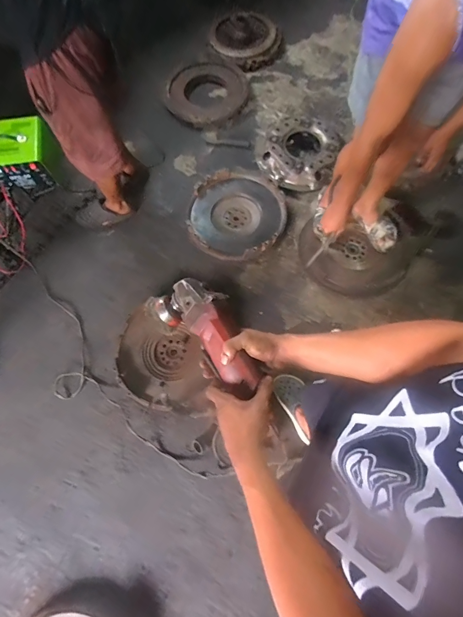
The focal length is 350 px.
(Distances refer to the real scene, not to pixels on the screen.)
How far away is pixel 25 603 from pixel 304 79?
300.2 cm

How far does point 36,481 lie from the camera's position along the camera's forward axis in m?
1.390

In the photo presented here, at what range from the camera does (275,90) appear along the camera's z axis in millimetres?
2185

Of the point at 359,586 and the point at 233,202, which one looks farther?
the point at 233,202

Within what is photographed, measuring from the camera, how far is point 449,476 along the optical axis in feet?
0.873

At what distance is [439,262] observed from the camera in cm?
176.4

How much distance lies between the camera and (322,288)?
160.2 cm

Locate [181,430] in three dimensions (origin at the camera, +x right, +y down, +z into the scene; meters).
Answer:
(-0.208, 0.511, 1.444)

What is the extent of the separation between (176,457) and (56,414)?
0.570 metres

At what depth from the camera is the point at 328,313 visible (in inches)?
62.62

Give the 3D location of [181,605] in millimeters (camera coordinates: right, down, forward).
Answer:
(-182, 1076, 1249)

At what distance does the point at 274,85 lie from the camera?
2198 mm

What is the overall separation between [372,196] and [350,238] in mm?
219

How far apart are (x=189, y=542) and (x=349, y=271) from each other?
4.375 feet

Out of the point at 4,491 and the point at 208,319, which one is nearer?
the point at 208,319

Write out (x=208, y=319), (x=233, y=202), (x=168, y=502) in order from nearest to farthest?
(x=208, y=319) < (x=168, y=502) < (x=233, y=202)

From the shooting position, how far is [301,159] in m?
1.799

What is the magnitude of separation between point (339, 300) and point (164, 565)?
129.0 centimetres

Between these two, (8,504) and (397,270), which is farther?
(397,270)

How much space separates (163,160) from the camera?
2.001 m

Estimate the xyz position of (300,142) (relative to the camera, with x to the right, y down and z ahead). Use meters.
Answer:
(0.388, -0.938, 1.953)

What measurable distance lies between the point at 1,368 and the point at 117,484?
31.11 inches

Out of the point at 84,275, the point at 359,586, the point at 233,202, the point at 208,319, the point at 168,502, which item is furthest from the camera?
the point at 233,202
